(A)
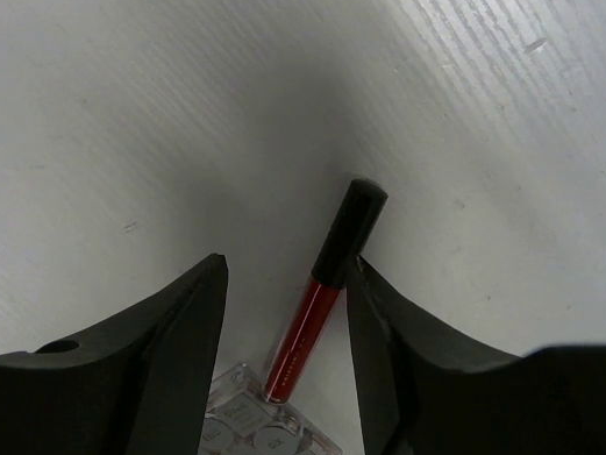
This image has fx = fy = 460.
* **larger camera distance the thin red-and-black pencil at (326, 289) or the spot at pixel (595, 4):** thin red-and-black pencil at (326, 289)
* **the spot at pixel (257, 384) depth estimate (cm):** 19.9
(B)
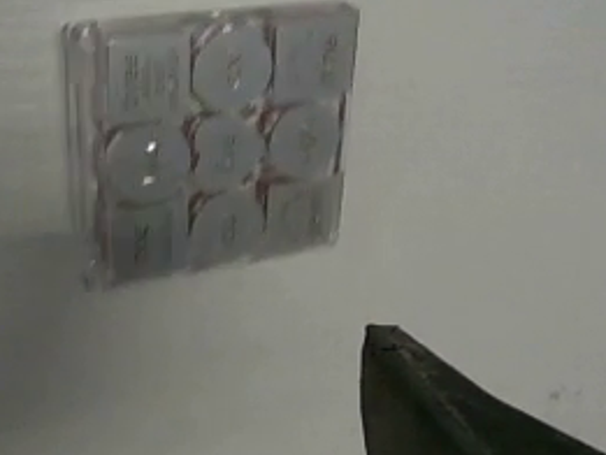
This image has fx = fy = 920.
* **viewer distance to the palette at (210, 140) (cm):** 21.8
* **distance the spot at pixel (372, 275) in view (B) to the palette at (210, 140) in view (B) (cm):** 8.0
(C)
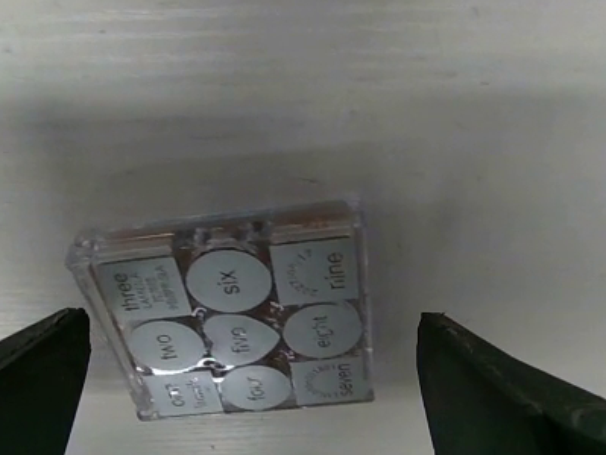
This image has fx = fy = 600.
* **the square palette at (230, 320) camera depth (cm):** 14.6
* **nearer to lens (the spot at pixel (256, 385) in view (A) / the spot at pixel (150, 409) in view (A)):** spot at pixel (150, 409) in view (A)
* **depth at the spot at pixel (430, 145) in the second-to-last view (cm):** 26.6
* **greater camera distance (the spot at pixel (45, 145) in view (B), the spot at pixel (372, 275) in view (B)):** spot at pixel (372, 275) in view (B)
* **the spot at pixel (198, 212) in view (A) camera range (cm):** 16.8
